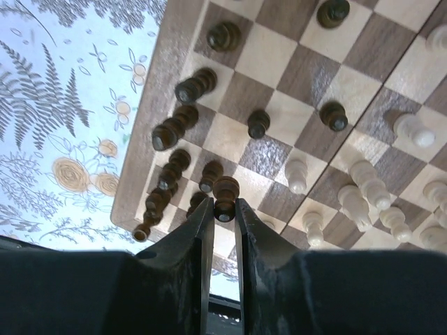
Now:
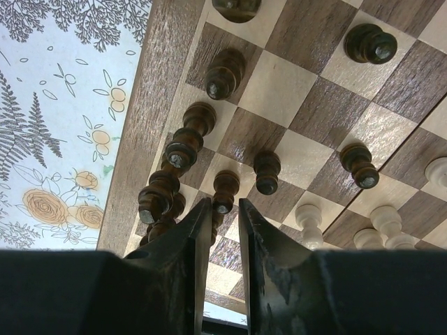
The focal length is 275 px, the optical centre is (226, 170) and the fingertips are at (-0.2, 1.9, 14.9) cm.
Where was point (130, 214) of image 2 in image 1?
[142, 181]
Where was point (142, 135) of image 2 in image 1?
[157, 98]
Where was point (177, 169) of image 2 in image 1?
[184, 119]
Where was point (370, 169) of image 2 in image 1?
[341, 115]
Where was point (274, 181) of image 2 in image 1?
[263, 127]
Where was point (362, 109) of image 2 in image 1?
[334, 71]
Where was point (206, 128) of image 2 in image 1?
[209, 84]
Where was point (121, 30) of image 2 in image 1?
[145, 15]
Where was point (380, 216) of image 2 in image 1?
[358, 169]
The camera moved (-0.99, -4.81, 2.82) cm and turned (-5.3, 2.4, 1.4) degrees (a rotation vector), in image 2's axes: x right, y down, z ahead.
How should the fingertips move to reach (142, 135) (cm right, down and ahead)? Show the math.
In image 1: (157, 98)
Lens distortion: small
Corrected for the turn = (157, 98) rotated by (5.3, -2.4, -1.4) degrees = (140, 71)
Parallax in y = 71 − 135 = -64 px
Pixels from centre = 71 − 170 = -99 px
Depth = (focal length × move down − pixels from centre × move ahead) ÷ parallax = (275 × (-4.81) − (-99) × 2.82) ÷ (-64) = (-1322.75 − (-279.18)) ÷ (-64) = -1043.57 ÷ (-64) = 16.3 cm
Right of the camera = (x − centre x) × depth ÷ focal length = (142 − 226) × 16.3 ÷ 275 = -5.0 cm
Down from the camera = (y − centre y) × depth ÷ focal length = (135 − 170) × 16.3 ÷ 275 = -2.1 cm
From the fingertips = (right, down, depth) − fingertips = (-5.0, -2.1, 16.3) − (-0.2, 1.9, 14.9) = (-4.8, -4.0, 1.4) cm
Would the fingertips close on that exact spot? no
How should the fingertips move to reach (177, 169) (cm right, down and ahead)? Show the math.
In image 1: (184, 119)
Lens distortion: small
Corrected for the turn = (184, 119) rotated by (5.3, -2.4, -1.4) degrees = (169, 93)
Parallax in y = 93 − 169 = -76 px
Pixels from centre = 93 − 170 = -77 px
Depth = (focal length × move down − pixels from centre × move ahead) ÷ parallax = (275 × (-4.81) − (-77) × 2.82) ÷ (-76) = (-1322.75 − (-217.14)) ÷ (-76) = -1105.61 ÷ (-76) = 14.5 cm
Right of the camera = (x − centre x) × depth ÷ focal length = (177 − 226) × 14.5 ÷ 275 = -2.6 cm
Down from the camera = (y − centre y) × depth ÷ focal length = (169 − 170) × 14.5 ÷ 275 = -0.1 cm
From the fingertips = (right, down, depth) − fingertips = (-2.6, -0.1, 14.5) − (-0.2, 1.9, 14.9) = (-2.4, -2.0, -0.4) cm
Would the fingertips close on that exact spot? maybe
